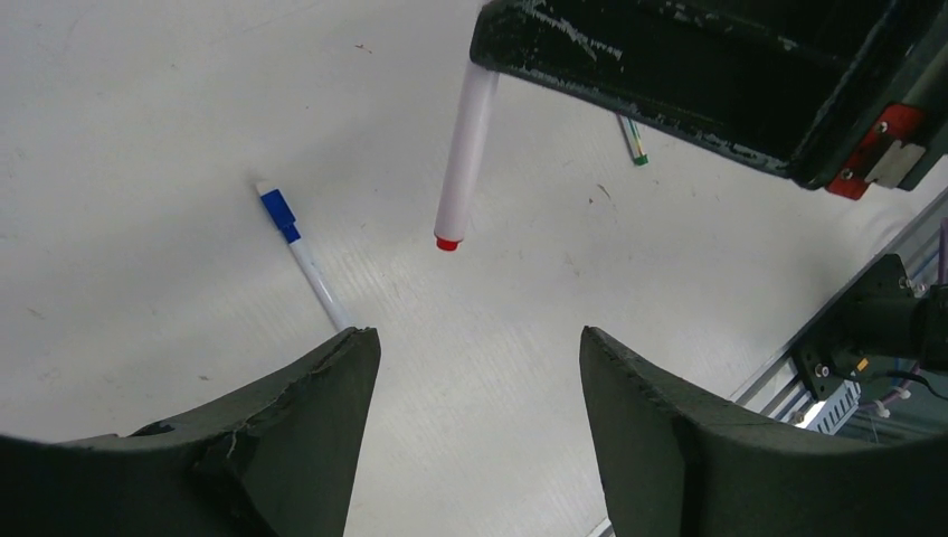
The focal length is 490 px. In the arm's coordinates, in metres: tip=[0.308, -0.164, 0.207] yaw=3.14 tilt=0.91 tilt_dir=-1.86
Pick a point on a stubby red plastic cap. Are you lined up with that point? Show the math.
Stubby red plastic cap: at (448, 245)
Spot straight below the gripper: (380, 295)
Gap right in the picture ≈ -0.007 m, after correcting for the viewing angle (in raw pixels, the point is right of the landing spot)
Gap up in the picture ≈ 0.027 m
Picture right, in the arm's axes = (cos(yaw), sin(yaw)) = (cos(3.14), sin(3.14)) = (-1.000, 0.002)
Picture up, in the arm's axes = (-sin(yaw), cos(yaw)) = (-0.002, -1.000)
Move = gap right × picture right + gap up × picture up = -0.007 × (-1.000, 0.002) + 0.027 × (-0.002, -1.000) = (0.007, -0.027) m
Target = tip + move = (0.308, -0.164) + (0.007, -0.027) = (0.315, -0.191) m
Length of the move = √(0.007² + (-0.027)²) = 0.028 m
Lined up (within 0.02 m)? 0.028 ≥ 0.02, so no
